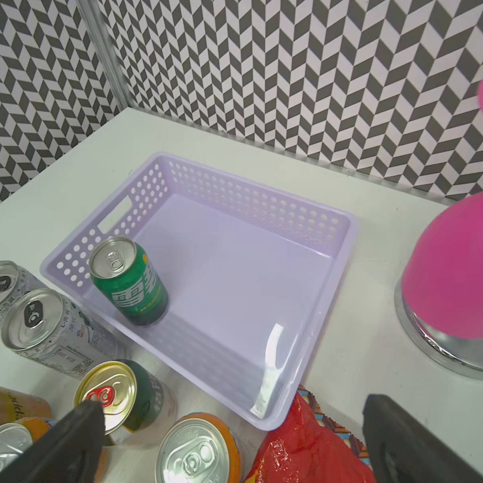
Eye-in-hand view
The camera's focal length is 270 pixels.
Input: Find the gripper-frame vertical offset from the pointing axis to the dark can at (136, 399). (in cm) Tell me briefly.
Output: Go 11.5 centimetres down.
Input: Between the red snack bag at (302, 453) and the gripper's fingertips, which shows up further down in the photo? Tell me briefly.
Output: In the photo, the red snack bag at (302, 453) appears further down.
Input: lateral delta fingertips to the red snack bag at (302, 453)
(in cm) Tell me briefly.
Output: About 7.6 centimetres to the right, I think.
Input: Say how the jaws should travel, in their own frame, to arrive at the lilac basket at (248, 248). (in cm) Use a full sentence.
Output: The gripper should go 5.0 centimetres to the right, 9.6 centimetres down and 31.0 centimetres forward.
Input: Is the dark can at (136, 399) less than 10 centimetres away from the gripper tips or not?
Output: no
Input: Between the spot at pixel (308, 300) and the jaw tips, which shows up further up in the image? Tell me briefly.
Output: The spot at pixel (308, 300) is further up in the image.
